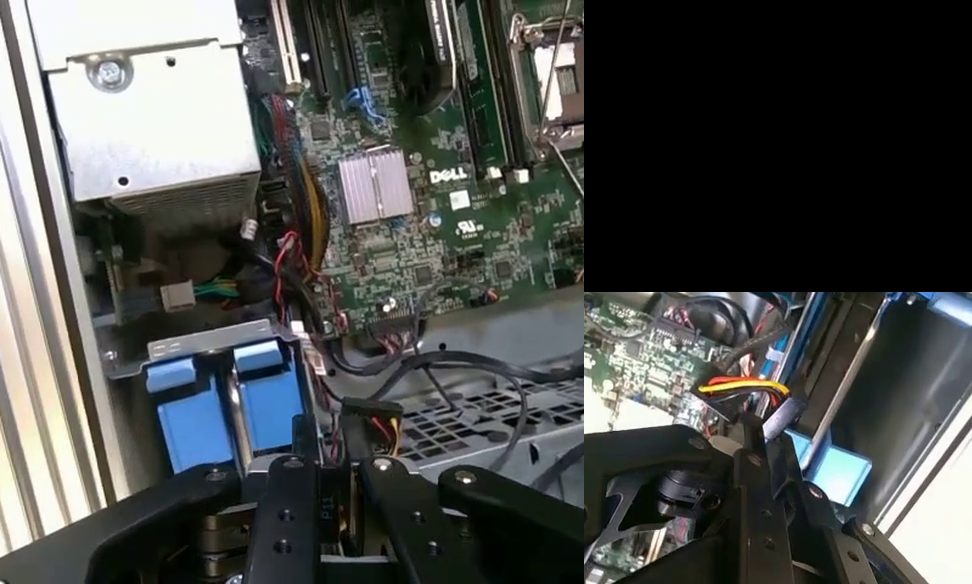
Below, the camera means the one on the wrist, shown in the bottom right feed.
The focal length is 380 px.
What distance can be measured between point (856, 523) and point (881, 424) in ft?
0.421

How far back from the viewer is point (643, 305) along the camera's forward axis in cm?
28.9

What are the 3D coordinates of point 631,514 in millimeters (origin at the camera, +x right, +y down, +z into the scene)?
(-39, 20, 96)

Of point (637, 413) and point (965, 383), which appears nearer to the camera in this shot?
point (965, 383)

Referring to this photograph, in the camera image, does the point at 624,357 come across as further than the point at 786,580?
Yes

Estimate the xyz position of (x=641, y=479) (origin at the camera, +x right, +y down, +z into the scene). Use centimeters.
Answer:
(-3.3, 1.0, 8.9)

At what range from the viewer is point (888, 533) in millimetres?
178

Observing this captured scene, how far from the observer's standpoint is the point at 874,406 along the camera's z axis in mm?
259

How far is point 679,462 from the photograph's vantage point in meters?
0.096

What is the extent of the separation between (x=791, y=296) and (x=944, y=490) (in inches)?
10.19

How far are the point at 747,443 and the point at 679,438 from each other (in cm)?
2.8

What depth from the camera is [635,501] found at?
0.096m

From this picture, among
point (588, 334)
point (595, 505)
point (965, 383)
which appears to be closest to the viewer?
point (595, 505)

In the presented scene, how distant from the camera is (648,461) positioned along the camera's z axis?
8.9cm

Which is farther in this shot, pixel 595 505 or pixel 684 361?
pixel 684 361

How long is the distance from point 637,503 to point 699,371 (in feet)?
0.717

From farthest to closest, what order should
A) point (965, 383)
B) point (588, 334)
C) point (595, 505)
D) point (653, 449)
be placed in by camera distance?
point (588, 334)
point (965, 383)
point (653, 449)
point (595, 505)

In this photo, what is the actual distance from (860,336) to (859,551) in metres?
0.093

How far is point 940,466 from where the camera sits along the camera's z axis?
0.162 metres

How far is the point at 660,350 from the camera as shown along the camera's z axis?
0.296m

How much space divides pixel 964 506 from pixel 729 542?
13.53 inches

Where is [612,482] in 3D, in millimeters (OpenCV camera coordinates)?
(-36, 10, 80)

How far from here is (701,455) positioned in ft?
0.342
